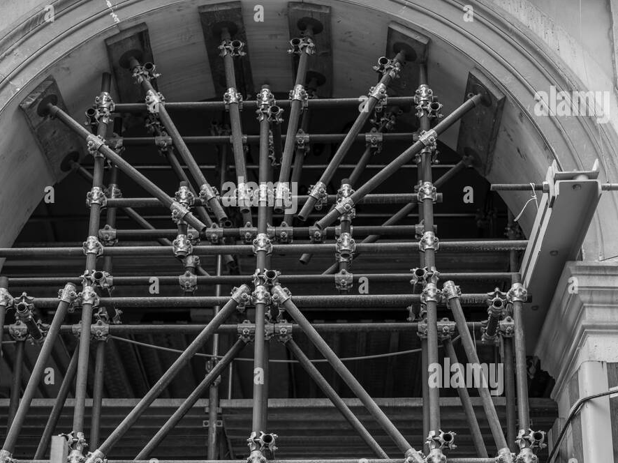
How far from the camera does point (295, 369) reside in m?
17.8

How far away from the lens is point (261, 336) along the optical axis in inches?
485

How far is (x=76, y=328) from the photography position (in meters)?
12.8

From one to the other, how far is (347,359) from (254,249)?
1.62m

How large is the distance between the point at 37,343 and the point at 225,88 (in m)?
3.40

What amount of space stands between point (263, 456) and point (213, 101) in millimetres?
4607

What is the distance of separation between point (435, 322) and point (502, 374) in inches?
103

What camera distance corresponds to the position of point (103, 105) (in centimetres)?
1397

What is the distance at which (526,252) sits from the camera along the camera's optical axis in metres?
12.8

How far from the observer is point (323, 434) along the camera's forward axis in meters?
13.8

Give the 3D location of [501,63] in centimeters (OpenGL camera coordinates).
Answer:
(175, 153, -1364)

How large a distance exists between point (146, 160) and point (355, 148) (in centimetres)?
259

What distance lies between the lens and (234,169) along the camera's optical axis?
16.1 m

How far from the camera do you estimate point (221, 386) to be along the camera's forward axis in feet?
55.9

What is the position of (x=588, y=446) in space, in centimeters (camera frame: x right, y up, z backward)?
(210, -162, -1135)

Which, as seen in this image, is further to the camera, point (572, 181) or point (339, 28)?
point (339, 28)

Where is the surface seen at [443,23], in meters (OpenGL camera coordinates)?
(1.24, 1.93, -13.90)

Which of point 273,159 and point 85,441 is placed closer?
point 85,441

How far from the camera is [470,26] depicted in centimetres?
1384

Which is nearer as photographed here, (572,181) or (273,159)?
(572,181)

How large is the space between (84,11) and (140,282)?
272 cm
